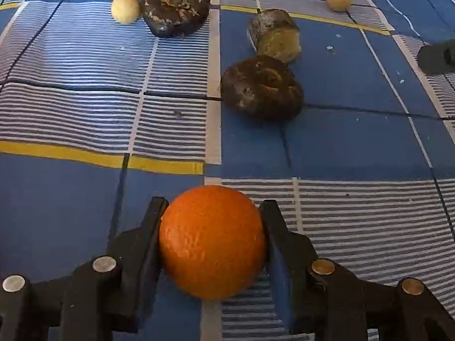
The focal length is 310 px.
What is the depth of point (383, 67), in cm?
20.9
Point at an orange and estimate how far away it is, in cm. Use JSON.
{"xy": [213, 250], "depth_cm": 8.3}
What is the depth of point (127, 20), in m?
0.20
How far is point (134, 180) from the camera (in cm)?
13.1
